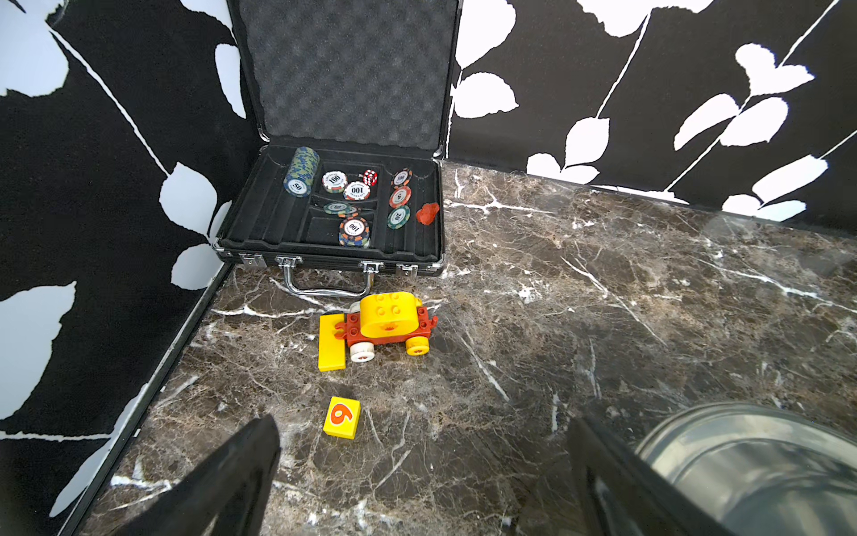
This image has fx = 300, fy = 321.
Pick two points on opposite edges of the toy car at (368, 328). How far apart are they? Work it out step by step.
Real size ≈ 13.8 cm
Opposite edges: (319, 335), (438, 319)
Apparent size = √((438 − 319)² + (335 − 319)²) = 120 px
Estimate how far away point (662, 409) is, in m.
0.35
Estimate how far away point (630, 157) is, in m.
0.55
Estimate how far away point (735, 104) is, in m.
0.46
